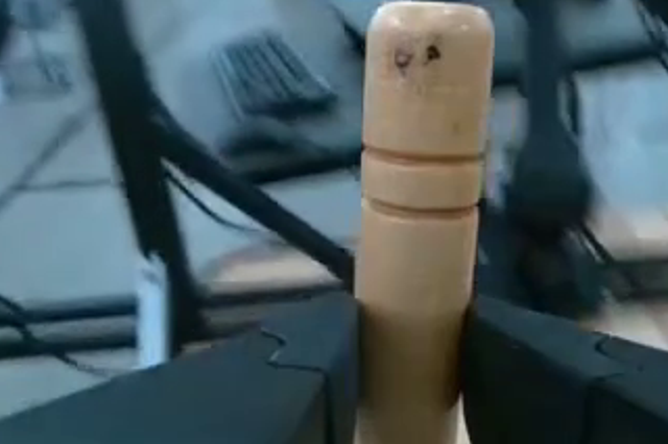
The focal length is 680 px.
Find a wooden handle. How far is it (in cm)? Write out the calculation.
Location: (431, 38)
Edge pixels: (356, 290), (471, 295)
Apparent size = sqrt((471 - 356)**2 + (295 - 290)**2) = 115 px
True size ~ 1.6 cm
Depth = focal length * true size / apparent size = 680 * 1.6 / 115 = 9.5 cm
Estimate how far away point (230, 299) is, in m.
0.722
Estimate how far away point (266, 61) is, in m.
1.226
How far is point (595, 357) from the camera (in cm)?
7.0
